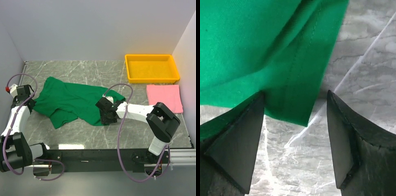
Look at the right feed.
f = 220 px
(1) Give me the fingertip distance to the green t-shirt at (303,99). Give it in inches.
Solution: 0.3
